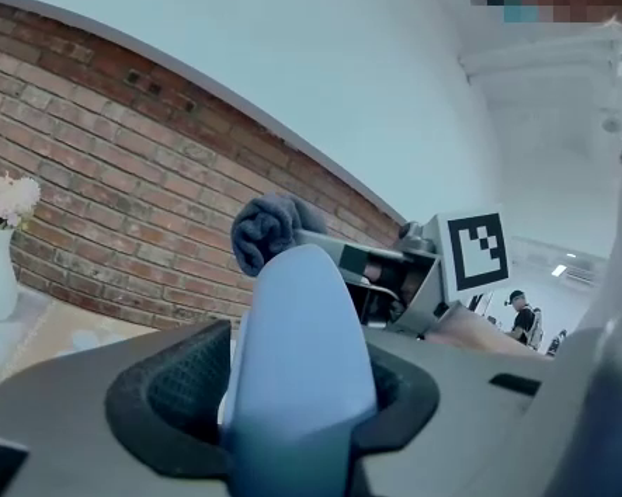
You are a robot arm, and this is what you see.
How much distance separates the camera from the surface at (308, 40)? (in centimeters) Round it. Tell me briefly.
The surface at (308, 40) is at a depth of 48 cm.
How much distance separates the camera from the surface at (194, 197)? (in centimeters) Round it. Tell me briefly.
The surface at (194, 197) is at a depth of 58 cm.
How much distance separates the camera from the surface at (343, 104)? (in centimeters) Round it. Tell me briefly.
The surface at (343, 104) is at a depth of 62 cm.
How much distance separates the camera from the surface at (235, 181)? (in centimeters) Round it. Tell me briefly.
The surface at (235, 181) is at a depth of 65 cm.
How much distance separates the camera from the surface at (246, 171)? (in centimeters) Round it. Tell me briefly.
The surface at (246, 171) is at a depth of 66 cm.
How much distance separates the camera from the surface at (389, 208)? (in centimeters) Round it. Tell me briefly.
The surface at (389, 208) is at a depth of 97 cm.
